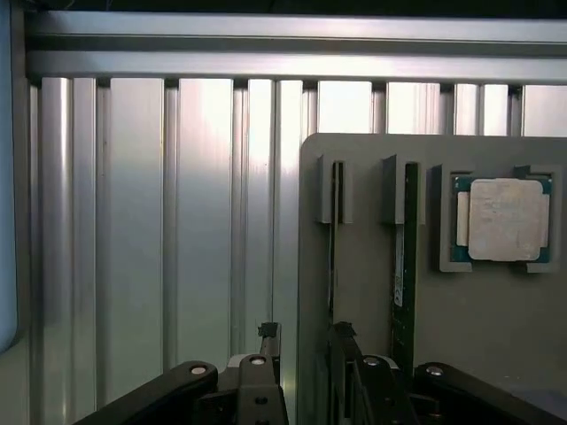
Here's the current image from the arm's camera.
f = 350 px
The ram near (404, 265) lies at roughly one hundred seventy-eight millimetres from the camera.
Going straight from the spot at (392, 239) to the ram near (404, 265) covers twenty-one millimetres.
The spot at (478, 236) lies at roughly one hundred eighty-two millimetres from the camera.
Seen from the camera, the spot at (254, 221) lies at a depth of two hundred two millimetres.
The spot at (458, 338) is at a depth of one hundred ninety-six millimetres.
